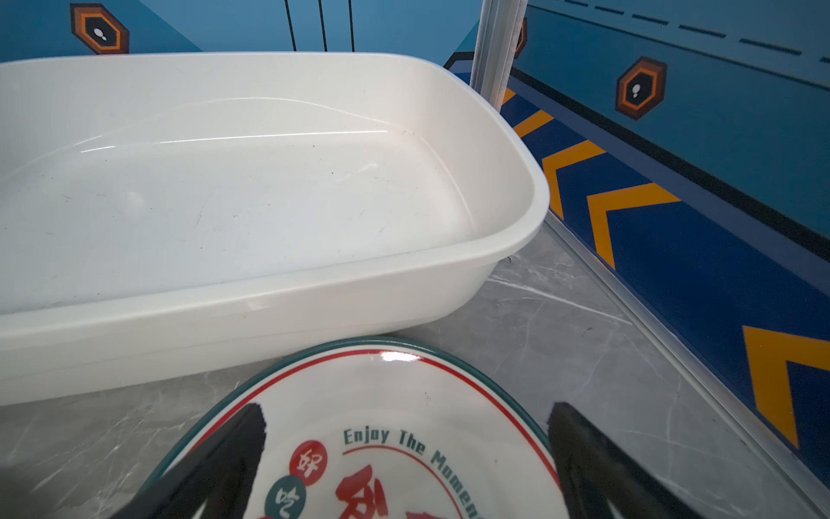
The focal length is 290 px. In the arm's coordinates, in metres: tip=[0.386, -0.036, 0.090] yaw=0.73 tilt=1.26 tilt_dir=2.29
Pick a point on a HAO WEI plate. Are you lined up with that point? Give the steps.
HAO WEI plate: pixel (396, 435)
Where the gripper would land if lowered vertically: (398, 472)
Offset right in the image ≈ -0.002 m
Offset up in the image ≈ 0.016 m
Image right, in the arm's axes = (cos(yaw), sin(yaw)) = (cos(0.73), sin(0.73)) = (0.745, 0.667)
Image up, in the arm's axes = (-sin(yaw), cos(yaw)) = (-0.667, 0.745)
Move = offset right * image right + offset up * image up = -0.002 * (0.745, 0.667) + 0.016 * (-0.667, 0.745) = (-0.012, 0.011) m
Target = tip + move = (0.386, -0.036) + (-0.012, 0.011) = (0.374, -0.025) m
Length of the move = sqrt((-0.012)^2 + 0.011^2) = 0.016 m
Lined up (within 0.02 m)? 0.016 < 0.02, so yes
